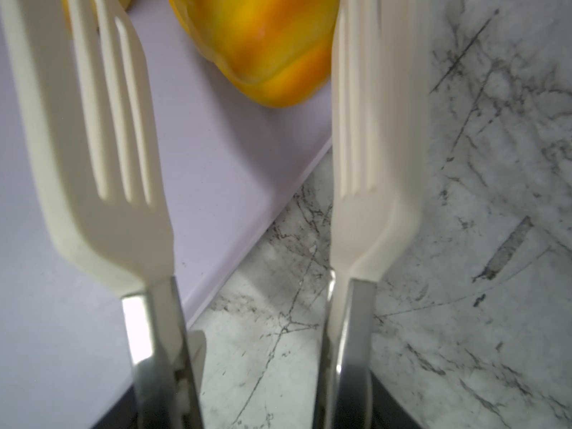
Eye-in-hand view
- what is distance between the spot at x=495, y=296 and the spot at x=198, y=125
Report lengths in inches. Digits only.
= 7.5
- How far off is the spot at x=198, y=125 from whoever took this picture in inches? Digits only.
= 4.5
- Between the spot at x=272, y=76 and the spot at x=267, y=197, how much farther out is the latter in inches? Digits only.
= 1.4
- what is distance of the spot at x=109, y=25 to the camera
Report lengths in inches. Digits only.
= 2.4
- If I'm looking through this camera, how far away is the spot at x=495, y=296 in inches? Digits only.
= 6.1
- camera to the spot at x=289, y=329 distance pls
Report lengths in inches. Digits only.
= 5.4
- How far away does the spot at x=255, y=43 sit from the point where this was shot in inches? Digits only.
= 3.1
